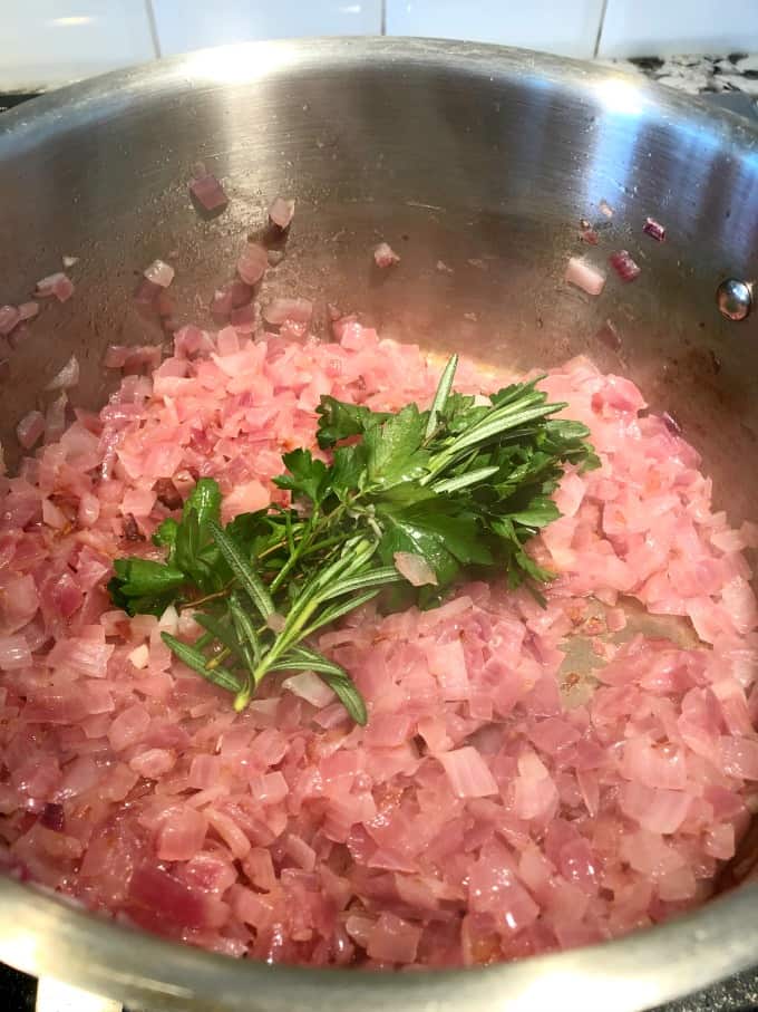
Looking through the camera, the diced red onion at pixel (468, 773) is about 280 millimeters away.
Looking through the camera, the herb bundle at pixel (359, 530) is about 297 millimeters away.
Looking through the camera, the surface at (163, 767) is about 285 millimeters away.
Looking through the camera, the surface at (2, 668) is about 295 millimeters away.
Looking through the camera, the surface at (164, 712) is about 297 millimeters away.
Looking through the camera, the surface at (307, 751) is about 289 millimeters away.
